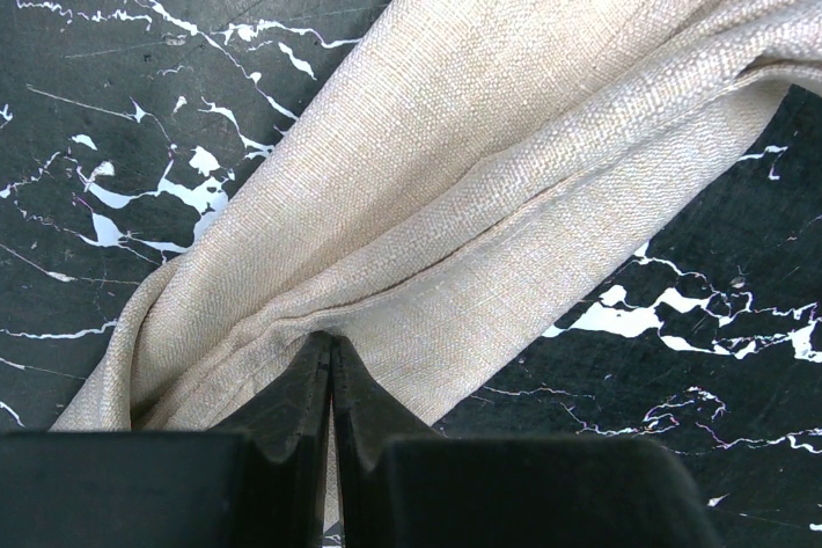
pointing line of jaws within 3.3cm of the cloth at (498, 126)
no

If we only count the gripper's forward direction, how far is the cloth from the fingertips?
~3.0cm

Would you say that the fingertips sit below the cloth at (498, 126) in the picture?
yes

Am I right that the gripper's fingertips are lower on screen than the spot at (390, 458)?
no

